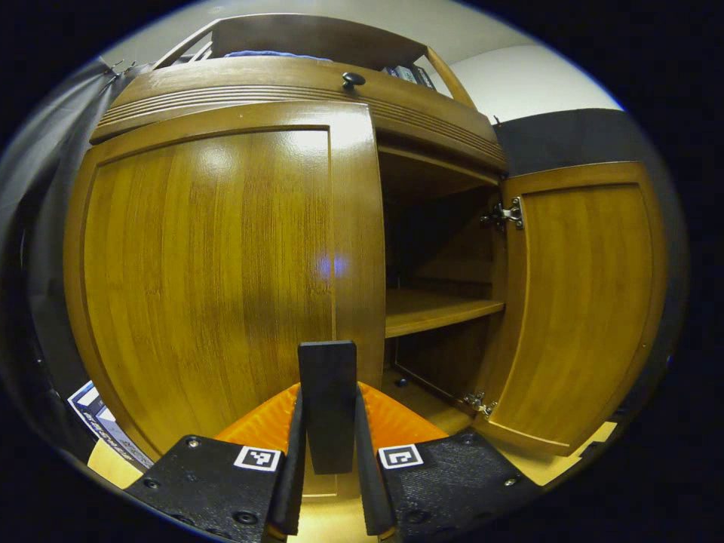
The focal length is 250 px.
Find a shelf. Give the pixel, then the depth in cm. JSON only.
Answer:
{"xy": [441, 309], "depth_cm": 31.3}

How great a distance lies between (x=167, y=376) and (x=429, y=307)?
31.9 centimetres

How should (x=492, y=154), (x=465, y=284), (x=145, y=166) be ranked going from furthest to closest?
(x=465, y=284) → (x=492, y=154) → (x=145, y=166)

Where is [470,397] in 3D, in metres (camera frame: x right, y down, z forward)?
(0.218, 0.267, 0.370)

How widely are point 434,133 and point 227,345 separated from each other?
315 mm

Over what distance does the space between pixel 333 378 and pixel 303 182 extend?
137 millimetres

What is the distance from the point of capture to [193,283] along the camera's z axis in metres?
0.127

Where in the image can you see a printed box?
(102, 422)

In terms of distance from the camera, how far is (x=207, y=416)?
0.128 m

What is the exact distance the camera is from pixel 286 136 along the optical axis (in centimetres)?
13.9

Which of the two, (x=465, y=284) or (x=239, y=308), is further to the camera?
(x=465, y=284)

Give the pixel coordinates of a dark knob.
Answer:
[353, 78]

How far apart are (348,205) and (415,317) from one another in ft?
0.595

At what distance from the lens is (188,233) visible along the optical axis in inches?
4.93

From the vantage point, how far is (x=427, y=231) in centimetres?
48.8

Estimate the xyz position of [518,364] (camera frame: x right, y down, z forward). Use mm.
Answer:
(248, 157, 289)

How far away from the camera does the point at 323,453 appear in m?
0.117

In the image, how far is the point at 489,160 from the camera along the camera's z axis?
0.909ft

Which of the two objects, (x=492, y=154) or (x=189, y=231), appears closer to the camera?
(x=189, y=231)

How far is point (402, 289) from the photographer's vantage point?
1.762ft
